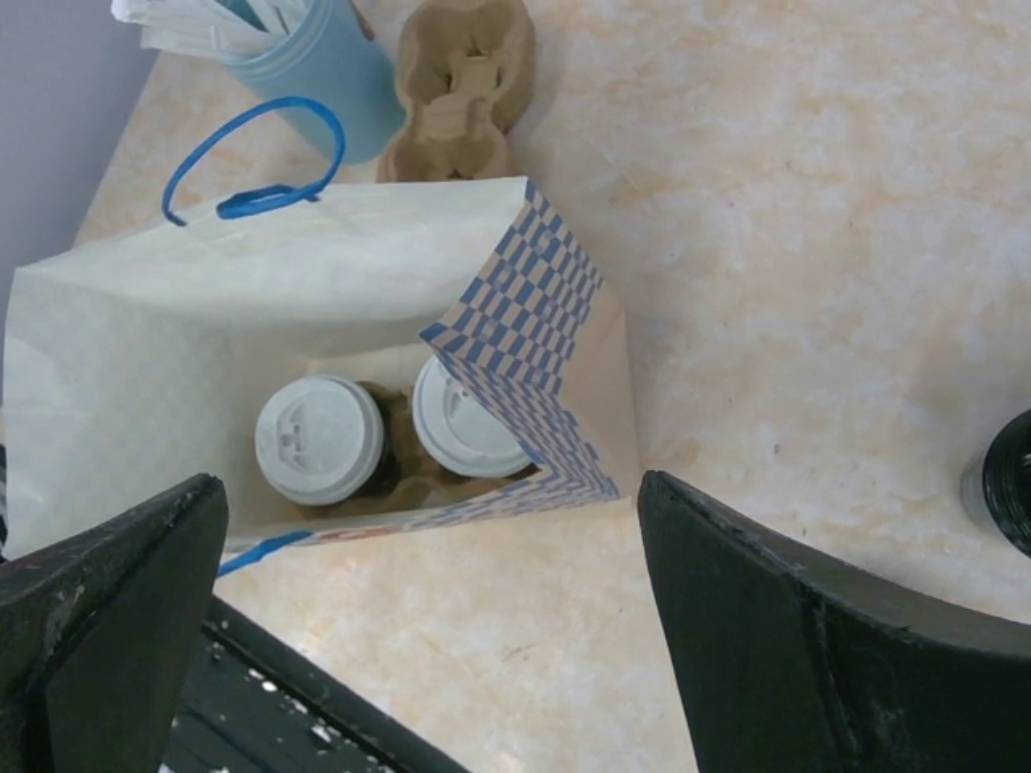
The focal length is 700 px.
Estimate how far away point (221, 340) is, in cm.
50.3
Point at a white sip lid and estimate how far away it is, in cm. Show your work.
Pixel: (319, 427)
Opposite edges: (255, 440), (384, 440)
Apparent size = 384 − 255 = 129 px
Actual size ≈ 8.8 cm
Depth = focal length × actual size ÷ apparent size = 700 × 8.8 ÷ 129 = 47.8 cm
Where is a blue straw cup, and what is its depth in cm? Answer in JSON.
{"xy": [327, 65], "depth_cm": 52.6}
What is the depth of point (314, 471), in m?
0.466
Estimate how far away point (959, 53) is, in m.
0.470
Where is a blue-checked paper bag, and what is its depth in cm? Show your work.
Pixel: (171, 321)
Opposite edges: (5, 403), (623, 327)
Apparent size = √((623 − 5)² + (403 − 327)²) = 623 px
Actual size ≈ 38.8 cm
Depth = focal length × actual size ÷ apparent size = 700 × 38.8 ÷ 623 = 43.6 cm
